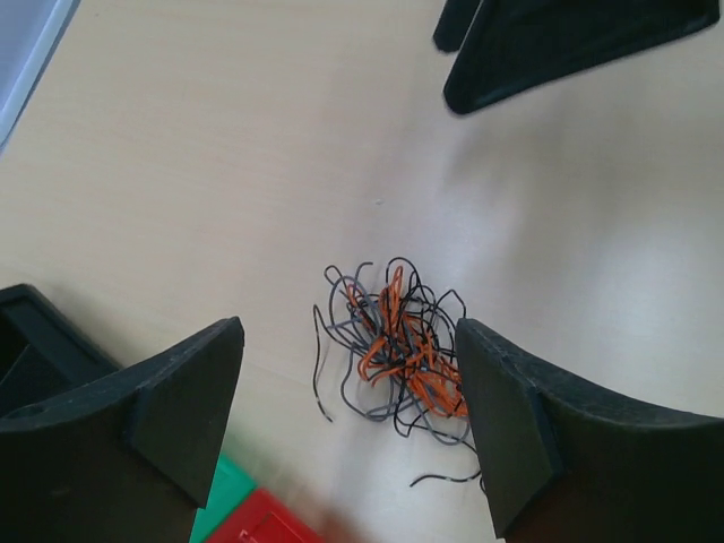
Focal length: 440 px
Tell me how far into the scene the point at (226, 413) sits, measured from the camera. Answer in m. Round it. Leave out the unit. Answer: 0.13
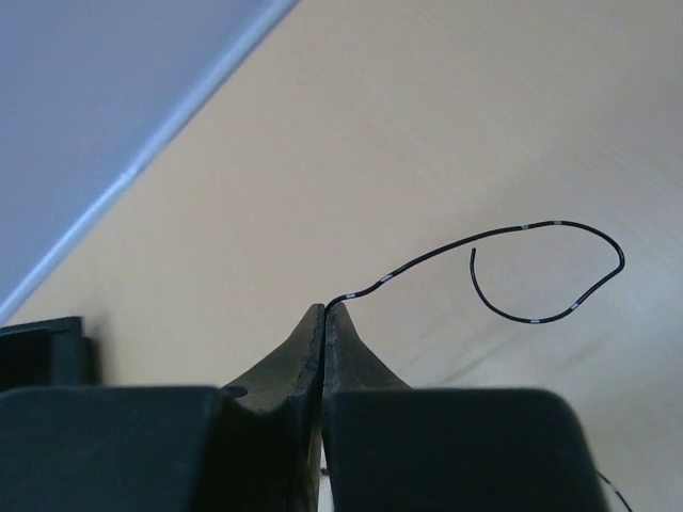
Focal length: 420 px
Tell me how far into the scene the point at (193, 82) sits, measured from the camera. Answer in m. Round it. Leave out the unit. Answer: 0.46
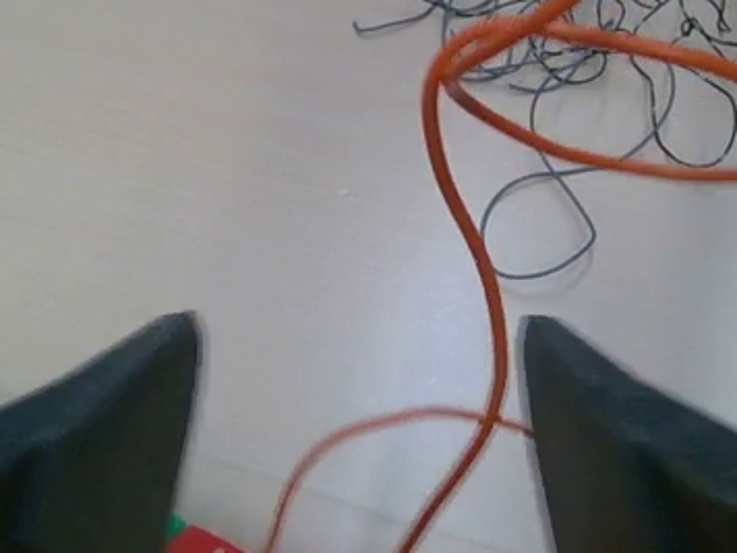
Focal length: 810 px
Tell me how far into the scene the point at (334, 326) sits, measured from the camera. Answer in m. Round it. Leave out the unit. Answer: 0.36
